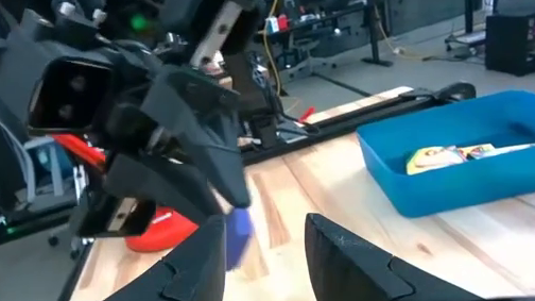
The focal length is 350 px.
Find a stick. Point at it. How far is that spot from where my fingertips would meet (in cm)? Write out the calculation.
Where the fingertips would meet: at (273, 235), depth ≈ 10.9 cm
Stick: at (238, 237), depth ≈ 14.8 cm
Forward = object depth - fingertip depth = 14.8 - 10.9 = 3.9 cm
Right of the fingertips ≈ -1.1 cm
Down from the fingertips ≈ 0.8 cm
Straight-line distance = √(forward² + right² + down²) = √(3.9² + (-1.1)² + 0.8²) = 4.1 cm
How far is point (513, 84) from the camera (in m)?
2.696
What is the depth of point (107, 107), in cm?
20.6
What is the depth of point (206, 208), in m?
0.184
